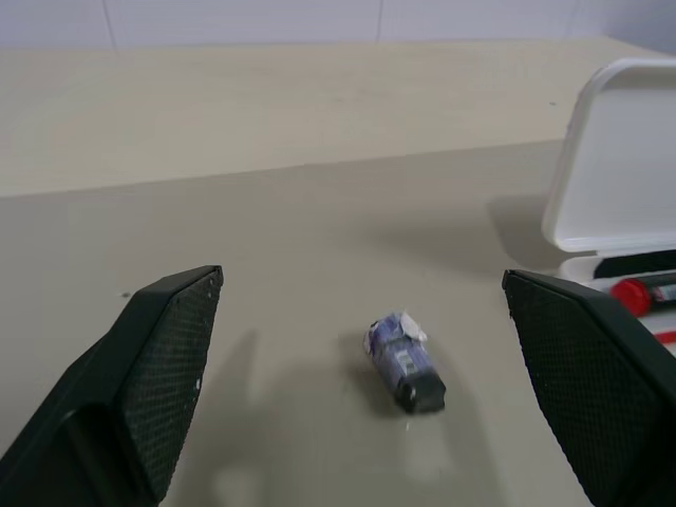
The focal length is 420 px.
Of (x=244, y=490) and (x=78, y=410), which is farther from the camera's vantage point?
(x=244, y=490)

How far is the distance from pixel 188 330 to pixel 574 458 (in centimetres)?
7.5

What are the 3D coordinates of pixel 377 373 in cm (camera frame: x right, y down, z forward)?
(1.4, 4.2, 14.9)

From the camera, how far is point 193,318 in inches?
3.28

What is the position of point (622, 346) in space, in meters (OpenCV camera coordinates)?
(0.045, 0.014, 0.064)

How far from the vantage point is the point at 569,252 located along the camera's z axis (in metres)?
0.22

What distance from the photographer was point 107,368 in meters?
0.06

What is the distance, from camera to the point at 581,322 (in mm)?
73

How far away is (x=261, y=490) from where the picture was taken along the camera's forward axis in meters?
0.11

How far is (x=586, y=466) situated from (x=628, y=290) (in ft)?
0.46

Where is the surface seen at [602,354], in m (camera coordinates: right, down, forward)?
(0.043, 0.016, 0.067)

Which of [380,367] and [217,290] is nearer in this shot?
[217,290]

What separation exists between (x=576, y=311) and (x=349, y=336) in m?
0.10

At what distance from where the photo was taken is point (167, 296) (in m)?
0.07

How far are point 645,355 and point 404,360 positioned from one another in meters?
0.08

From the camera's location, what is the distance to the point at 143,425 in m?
0.06

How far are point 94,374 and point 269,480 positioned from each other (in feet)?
0.24

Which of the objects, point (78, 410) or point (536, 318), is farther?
point (536, 318)

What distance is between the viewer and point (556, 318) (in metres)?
0.08

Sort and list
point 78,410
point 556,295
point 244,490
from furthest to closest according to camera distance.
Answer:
point 244,490 > point 556,295 > point 78,410

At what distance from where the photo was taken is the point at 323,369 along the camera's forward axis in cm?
15.1

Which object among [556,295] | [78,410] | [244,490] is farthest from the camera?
[244,490]
